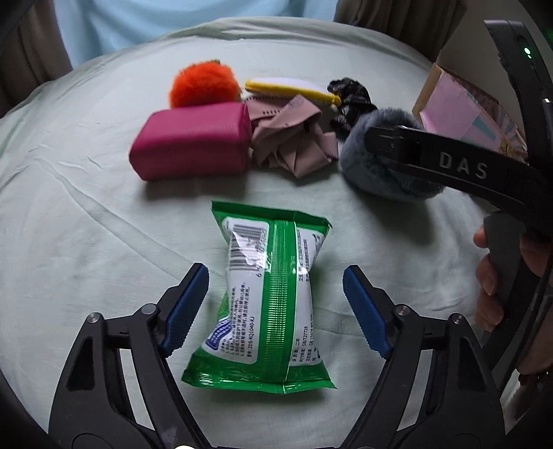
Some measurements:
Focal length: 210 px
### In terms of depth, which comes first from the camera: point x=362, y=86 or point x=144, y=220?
point x=144, y=220

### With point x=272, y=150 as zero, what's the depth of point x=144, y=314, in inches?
-4.3

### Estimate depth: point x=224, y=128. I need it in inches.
5.8

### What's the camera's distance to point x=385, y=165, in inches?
5.7

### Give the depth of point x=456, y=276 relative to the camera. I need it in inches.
5.4

